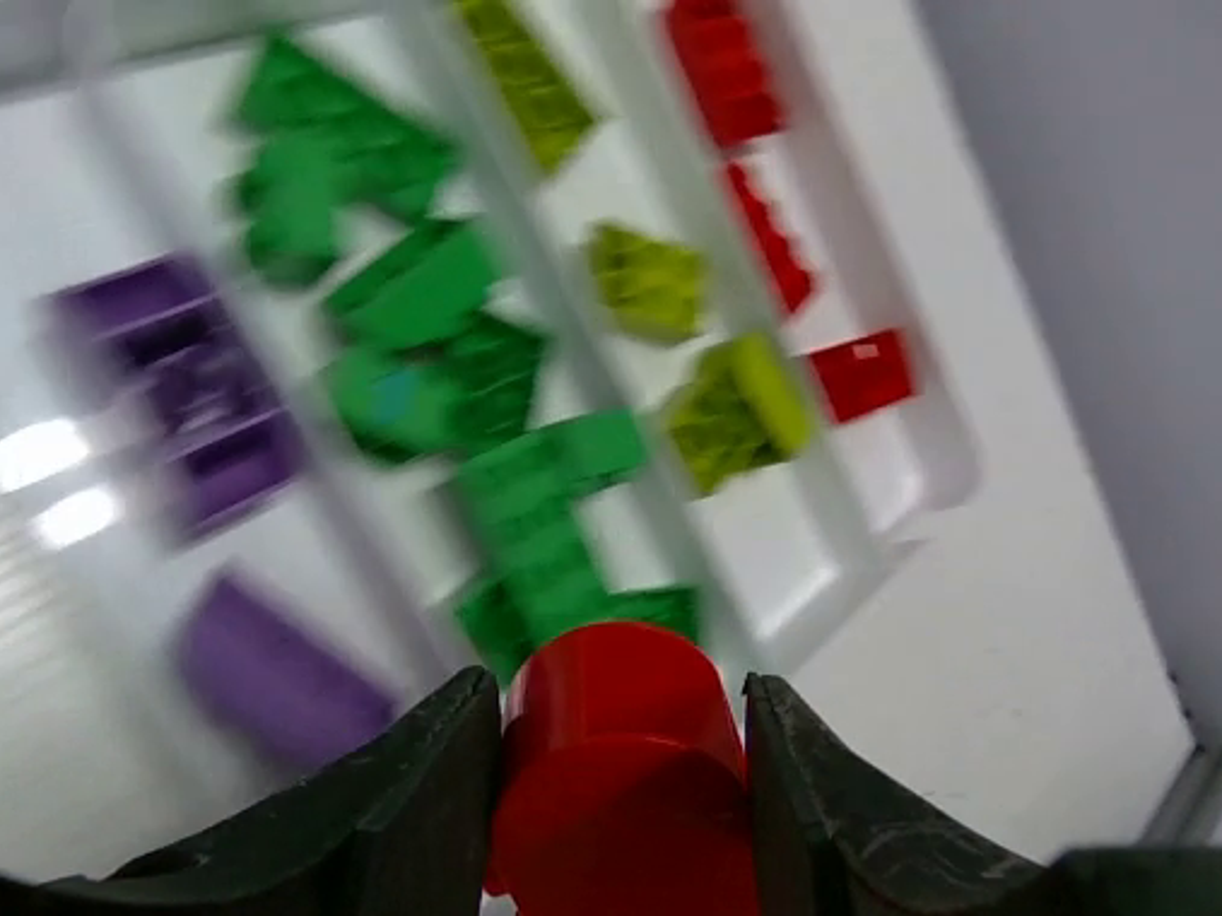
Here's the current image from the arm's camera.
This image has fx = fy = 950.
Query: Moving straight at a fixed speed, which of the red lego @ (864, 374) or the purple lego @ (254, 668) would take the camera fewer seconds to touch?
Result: The purple lego
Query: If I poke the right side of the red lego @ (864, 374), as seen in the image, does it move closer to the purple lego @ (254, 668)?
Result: Yes
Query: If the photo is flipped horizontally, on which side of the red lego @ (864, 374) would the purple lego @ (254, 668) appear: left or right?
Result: Right
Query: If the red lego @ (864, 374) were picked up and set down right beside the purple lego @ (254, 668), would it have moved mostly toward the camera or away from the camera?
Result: Toward the camera
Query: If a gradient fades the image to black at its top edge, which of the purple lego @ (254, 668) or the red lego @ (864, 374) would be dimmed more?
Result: The red lego
